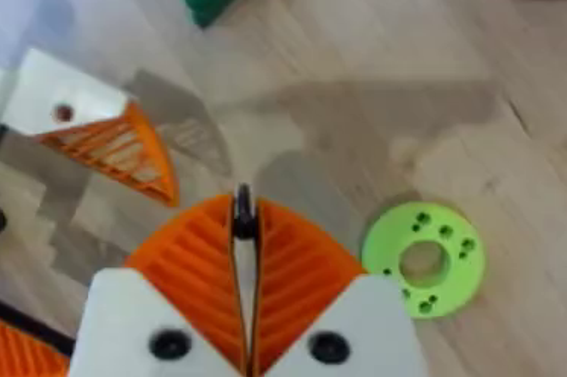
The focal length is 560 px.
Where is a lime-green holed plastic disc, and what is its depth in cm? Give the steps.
Position in the image: (418, 221)
Edges: (386, 213), (470, 300)
Span in pixels = √((470 - 386)² + (300 - 213)²) = 121 px
Actual span ≈ 9.3 cm
Distance = focal length × actual span / span in pixels = 560 × 9.3 / 121 = 43.0 cm
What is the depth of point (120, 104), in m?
0.268
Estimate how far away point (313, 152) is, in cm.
43.3
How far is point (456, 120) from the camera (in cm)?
41.9
